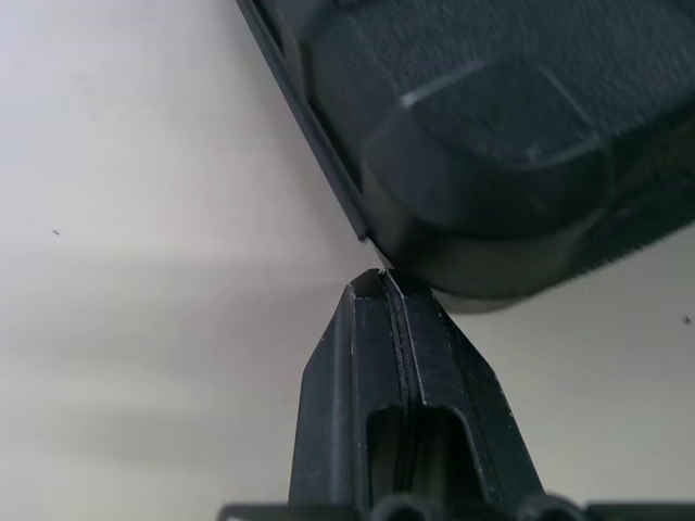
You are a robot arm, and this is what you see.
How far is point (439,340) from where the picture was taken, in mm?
Looking through the camera, point (439,340) is about 69 millimeters away.
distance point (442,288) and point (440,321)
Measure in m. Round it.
The actual distance between point (442,288) and point (440,321) is close to 0.02 meters.
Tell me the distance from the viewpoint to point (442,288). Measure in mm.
Seen from the camera, point (442,288) lies at a depth of 90 millimeters.
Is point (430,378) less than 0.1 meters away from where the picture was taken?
Yep.
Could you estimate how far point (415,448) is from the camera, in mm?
The estimated depth of point (415,448) from the camera is 63 millimeters.
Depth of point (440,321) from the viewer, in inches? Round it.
The estimated depth of point (440,321) from the camera is 3 inches.
